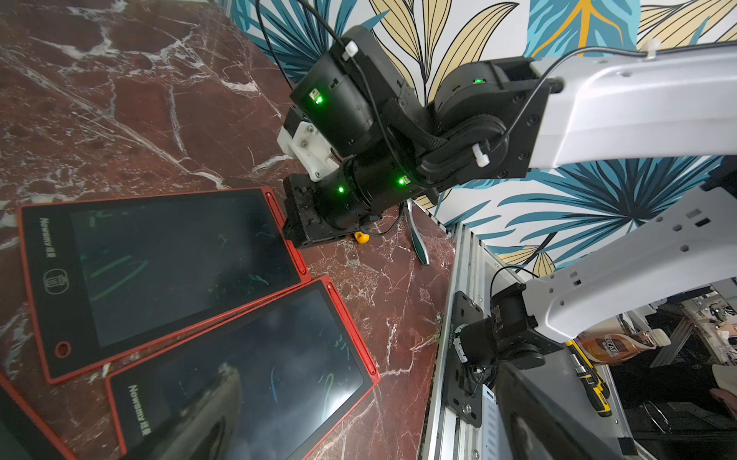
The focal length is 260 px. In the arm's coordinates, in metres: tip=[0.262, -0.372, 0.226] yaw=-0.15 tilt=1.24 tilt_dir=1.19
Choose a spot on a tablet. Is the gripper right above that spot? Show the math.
Tablet: pixel (139, 269)
Where the gripper would land: (236, 423)
Gap right in the picture ≈ -0.120 m
Gap up in the picture ≈ 0.105 m
Picture right, in the arm's axes = (cos(yaw), sin(yaw)) = (cos(-0.15), sin(-0.15)) = (0.989, -0.149)
Picture up, in the arm's axes = (-sin(yaw), cos(yaw)) = (0.149, 0.989)
Move = gap right * picture right + gap up * picture up = -0.120 * (0.989, -0.149) + 0.105 * (0.149, 0.989) = (-0.103, 0.122) m
Target = tip + move = (0.262, -0.372) + (-0.103, 0.122) = (0.159, -0.250) m
Distance to move = sqrt((-0.103)^2 + 0.122^2) = 0.160 m
Lined up (within 0.02 m)? 0.160 >= 0.02, so no
